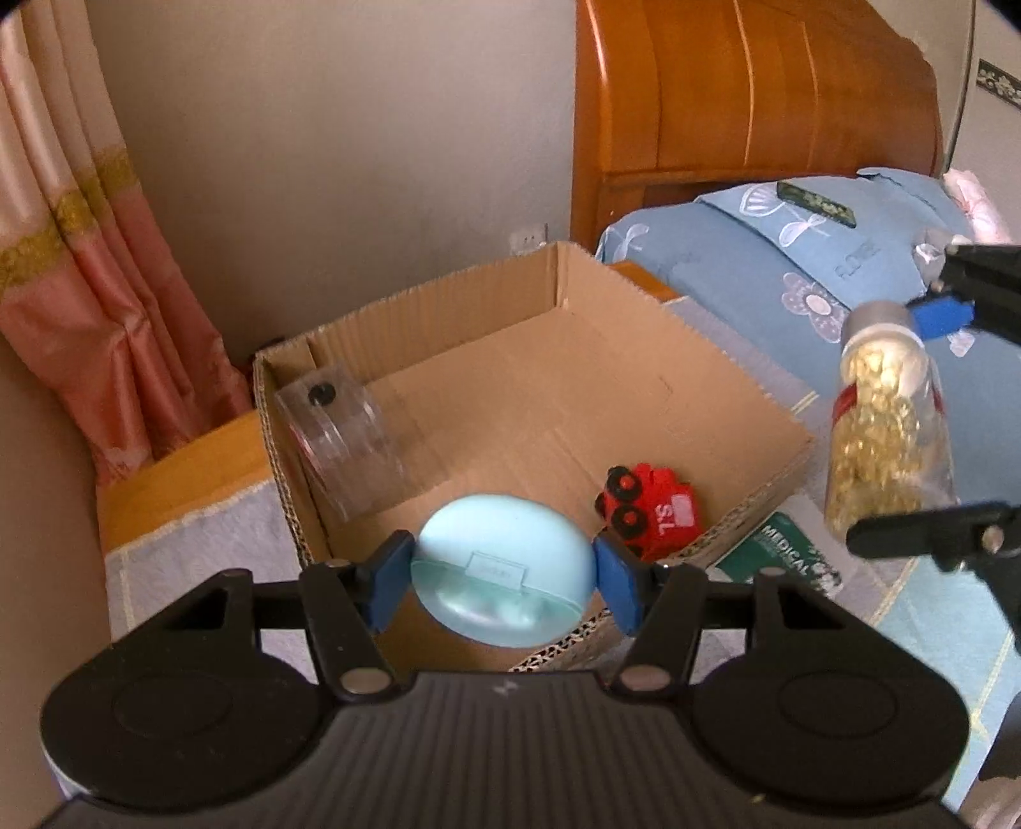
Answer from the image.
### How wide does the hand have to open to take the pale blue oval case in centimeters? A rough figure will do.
5 cm

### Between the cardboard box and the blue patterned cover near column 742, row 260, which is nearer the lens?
the cardboard box

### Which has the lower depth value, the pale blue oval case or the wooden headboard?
the pale blue oval case

